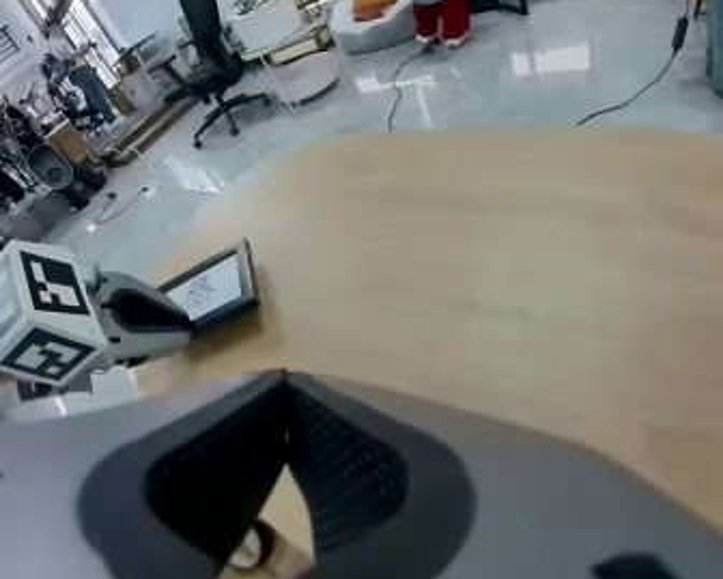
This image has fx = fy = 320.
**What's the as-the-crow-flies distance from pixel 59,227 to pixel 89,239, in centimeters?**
Roughly 111.0 cm.

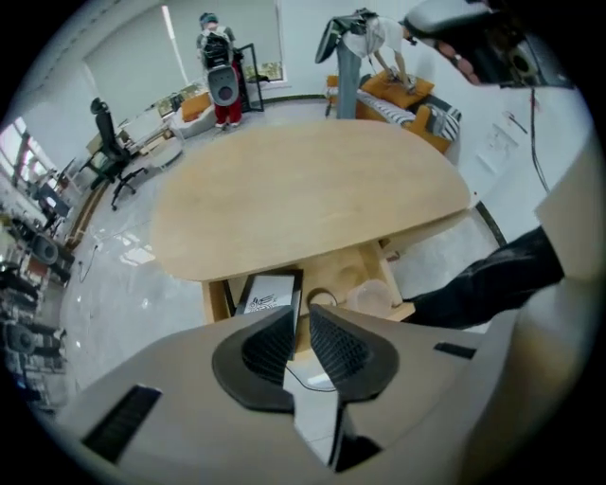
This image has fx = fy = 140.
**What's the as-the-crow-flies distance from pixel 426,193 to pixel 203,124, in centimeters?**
Roughly 254.1 cm.

